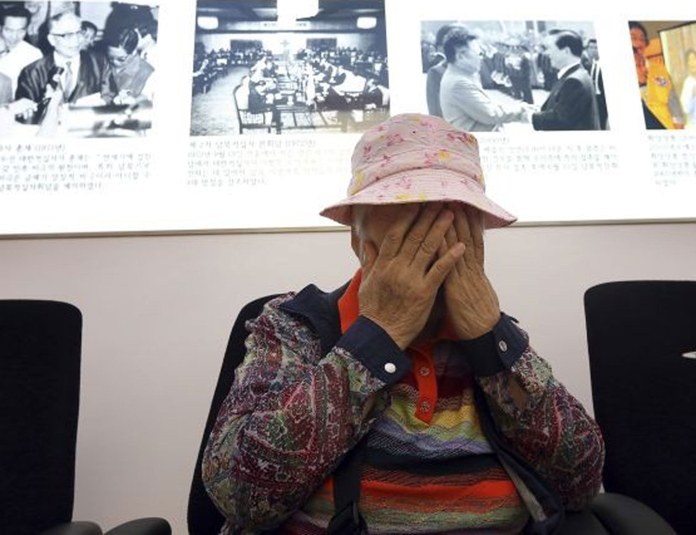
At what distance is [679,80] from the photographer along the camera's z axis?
152cm

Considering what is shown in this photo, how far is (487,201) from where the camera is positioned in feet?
2.42

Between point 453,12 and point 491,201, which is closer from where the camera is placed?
point 491,201

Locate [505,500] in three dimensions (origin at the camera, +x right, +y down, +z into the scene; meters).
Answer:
(0.21, 0.30, 0.70)

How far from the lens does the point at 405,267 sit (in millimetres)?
719

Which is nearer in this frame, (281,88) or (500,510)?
(500,510)

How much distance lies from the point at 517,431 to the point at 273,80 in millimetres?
1112

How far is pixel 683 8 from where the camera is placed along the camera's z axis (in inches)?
61.8

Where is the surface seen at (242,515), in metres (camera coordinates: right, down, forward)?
(-0.13, 0.30, 0.66)

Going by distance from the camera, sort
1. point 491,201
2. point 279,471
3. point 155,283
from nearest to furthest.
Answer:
point 279,471
point 491,201
point 155,283

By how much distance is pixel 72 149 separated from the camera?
137 centimetres

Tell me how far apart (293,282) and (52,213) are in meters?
0.62

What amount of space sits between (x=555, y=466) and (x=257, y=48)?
1255mm

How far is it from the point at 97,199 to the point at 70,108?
262 millimetres

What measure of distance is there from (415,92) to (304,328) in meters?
0.92

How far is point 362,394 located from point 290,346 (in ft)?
0.46

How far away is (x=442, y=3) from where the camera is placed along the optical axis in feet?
4.99

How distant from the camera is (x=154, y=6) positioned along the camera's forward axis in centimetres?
147

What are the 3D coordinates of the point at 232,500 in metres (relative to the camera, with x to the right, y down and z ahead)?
(-0.14, 0.29, 0.66)

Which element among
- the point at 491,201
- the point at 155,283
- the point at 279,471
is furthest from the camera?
the point at 155,283

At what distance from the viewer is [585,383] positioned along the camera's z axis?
4.51 ft

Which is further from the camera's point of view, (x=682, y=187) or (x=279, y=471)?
(x=682, y=187)

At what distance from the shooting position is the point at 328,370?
68cm
